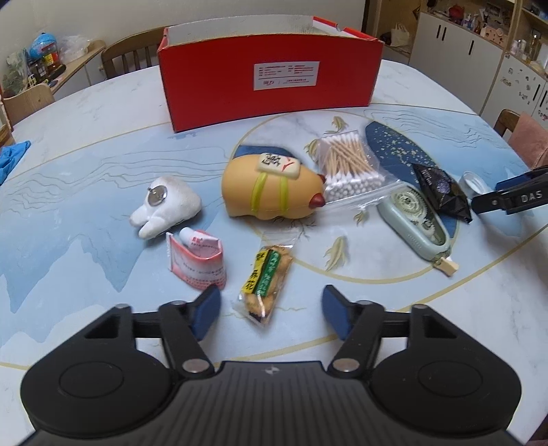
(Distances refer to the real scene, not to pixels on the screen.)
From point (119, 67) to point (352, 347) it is 128.1 cm.
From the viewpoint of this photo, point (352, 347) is 6.8 cm away.
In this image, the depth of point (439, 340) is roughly 6.2 cm.
